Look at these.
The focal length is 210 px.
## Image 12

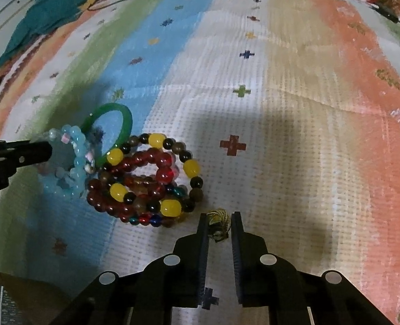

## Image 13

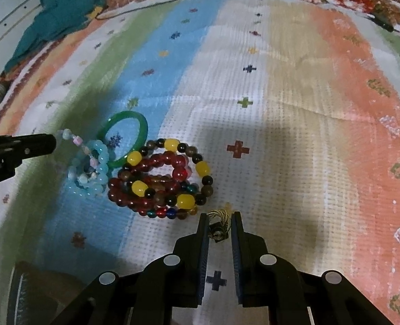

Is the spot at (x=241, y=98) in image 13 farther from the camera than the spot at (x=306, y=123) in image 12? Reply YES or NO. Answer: YES.
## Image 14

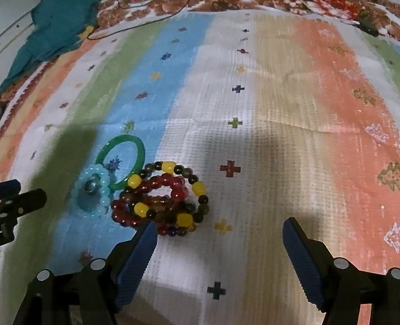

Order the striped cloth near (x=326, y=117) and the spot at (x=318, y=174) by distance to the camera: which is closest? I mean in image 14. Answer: The spot at (x=318, y=174).
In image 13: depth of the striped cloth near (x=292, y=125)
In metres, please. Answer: Approximately 0.191 m.
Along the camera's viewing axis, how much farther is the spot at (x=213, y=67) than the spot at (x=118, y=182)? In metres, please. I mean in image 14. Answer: Approximately 0.078 m.
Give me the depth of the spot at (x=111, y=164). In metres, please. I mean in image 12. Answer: Approximately 0.164 m.
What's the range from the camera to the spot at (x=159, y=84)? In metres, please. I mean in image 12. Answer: Approximately 0.213 m.
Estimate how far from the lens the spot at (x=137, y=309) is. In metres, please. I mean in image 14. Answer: Approximately 0.153 m.
